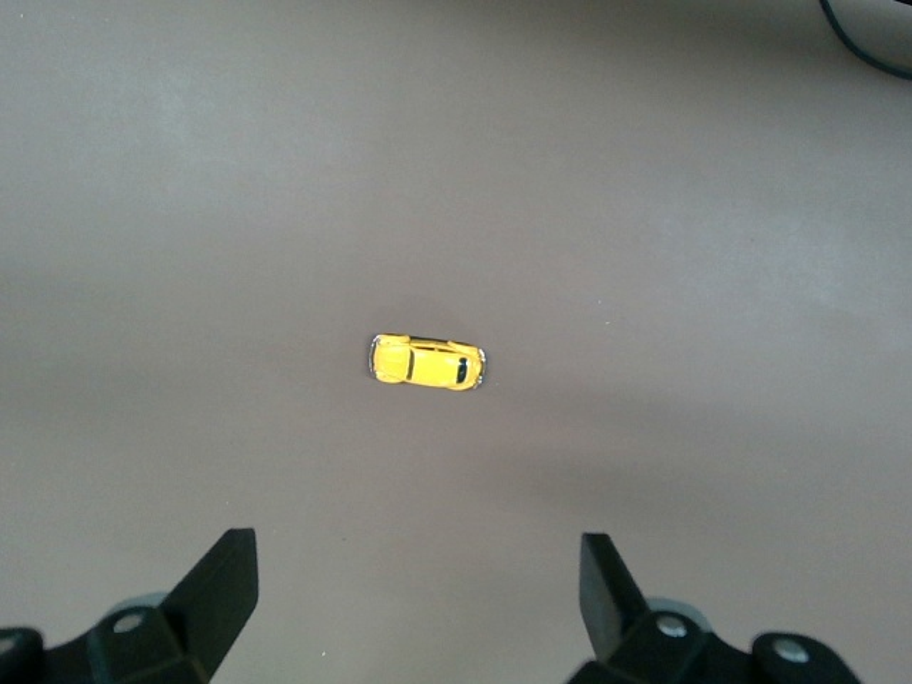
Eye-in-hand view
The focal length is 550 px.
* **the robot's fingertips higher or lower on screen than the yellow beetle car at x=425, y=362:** lower
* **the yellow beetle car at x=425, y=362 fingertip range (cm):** 37
